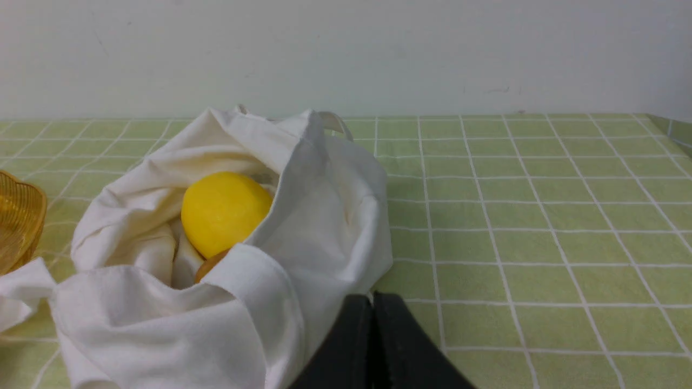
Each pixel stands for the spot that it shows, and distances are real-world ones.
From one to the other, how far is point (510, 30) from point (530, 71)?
2.12 inches

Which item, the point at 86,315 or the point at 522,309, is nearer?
the point at 86,315

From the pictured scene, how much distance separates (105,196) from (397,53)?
12.77 inches

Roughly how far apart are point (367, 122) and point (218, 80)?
17.6 cm

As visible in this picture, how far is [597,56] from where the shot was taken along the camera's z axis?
51.1 cm

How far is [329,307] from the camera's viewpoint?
0.248 m

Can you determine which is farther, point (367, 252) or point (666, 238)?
point (666, 238)

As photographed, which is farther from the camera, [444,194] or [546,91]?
[546,91]

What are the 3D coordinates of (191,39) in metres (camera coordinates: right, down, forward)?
(-0.177, -0.177, 0.531)

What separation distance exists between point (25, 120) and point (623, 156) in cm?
68.6

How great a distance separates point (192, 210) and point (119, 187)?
62 millimetres

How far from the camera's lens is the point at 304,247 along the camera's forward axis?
26.8 cm

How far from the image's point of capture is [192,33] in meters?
0.526

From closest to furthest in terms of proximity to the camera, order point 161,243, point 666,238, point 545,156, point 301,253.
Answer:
point 301,253
point 161,243
point 666,238
point 545,156

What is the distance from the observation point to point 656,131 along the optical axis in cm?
51.9

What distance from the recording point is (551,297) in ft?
1.094

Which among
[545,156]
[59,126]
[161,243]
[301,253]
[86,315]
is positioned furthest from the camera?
[59,126]

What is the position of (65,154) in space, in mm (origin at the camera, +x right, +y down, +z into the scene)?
(-315, -53, 534)

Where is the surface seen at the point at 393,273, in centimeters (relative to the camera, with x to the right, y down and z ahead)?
(2.7, 5.1, 35.8)

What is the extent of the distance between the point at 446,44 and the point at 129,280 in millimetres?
402

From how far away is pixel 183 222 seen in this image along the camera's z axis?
0.338 meters

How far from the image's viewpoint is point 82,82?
1.886 feet

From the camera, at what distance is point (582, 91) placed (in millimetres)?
538
